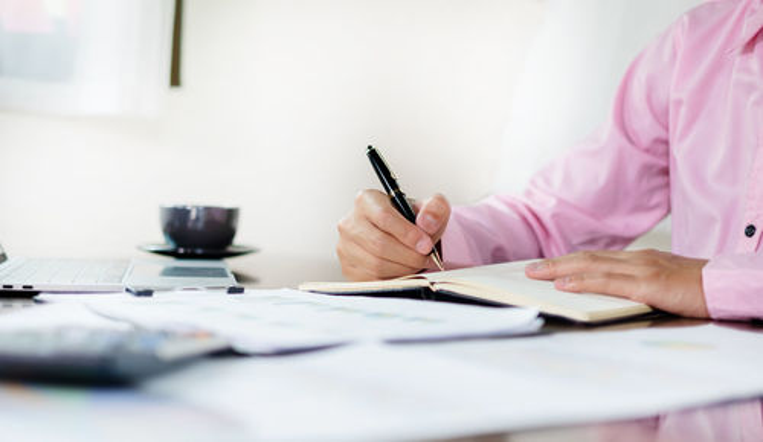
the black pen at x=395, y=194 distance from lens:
1229 mm.
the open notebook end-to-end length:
300 mm.
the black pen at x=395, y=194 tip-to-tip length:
148 mm.
